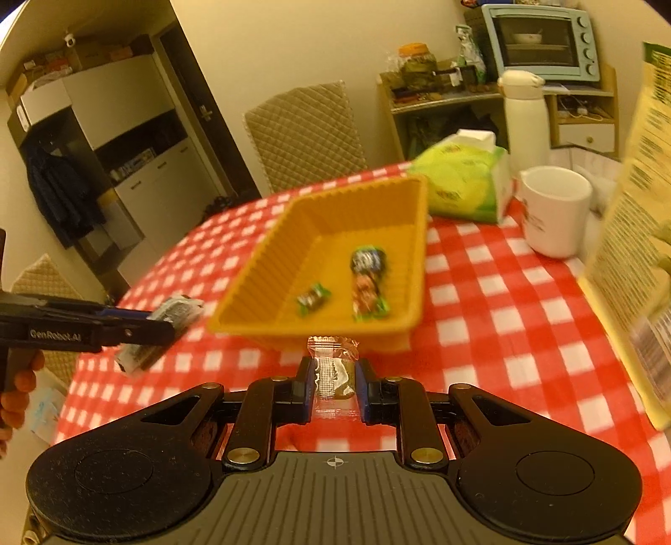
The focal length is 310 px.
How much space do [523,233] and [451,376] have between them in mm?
221

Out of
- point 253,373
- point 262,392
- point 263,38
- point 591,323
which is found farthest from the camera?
point 263,38

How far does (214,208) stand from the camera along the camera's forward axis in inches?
117.06

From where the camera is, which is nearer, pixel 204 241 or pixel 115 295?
pixel 204 241

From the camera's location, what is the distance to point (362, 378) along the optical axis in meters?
0.111

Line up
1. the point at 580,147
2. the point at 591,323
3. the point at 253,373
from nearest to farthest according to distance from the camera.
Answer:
the point at 591,323
the point at 253,373
the point at 580,147

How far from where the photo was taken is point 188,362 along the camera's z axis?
1.226 ft

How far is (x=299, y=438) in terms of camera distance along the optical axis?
25.4 cm

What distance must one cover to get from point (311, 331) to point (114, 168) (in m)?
2.787

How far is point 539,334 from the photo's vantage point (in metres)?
0.242

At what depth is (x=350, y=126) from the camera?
109.0cm

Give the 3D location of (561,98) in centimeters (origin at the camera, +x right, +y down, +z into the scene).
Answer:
(81.0, -69.0, 74.3)

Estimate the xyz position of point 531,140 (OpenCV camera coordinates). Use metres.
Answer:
(0.286, -0.219, 0.354)

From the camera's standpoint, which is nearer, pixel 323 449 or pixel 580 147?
pixel 323 449

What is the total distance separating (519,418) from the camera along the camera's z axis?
0.067 metres

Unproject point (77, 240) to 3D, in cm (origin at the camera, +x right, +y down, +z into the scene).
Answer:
(-197.3, -37.8, 176.5)

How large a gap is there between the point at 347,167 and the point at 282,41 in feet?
2.155

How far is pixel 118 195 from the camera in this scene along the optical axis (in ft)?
6.248

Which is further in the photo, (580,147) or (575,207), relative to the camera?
(580,147)

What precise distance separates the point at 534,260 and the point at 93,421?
65.6 centimetres

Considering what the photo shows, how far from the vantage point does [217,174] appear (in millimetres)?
3054

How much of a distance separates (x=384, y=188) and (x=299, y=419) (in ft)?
1.268

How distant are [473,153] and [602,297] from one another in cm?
23.8
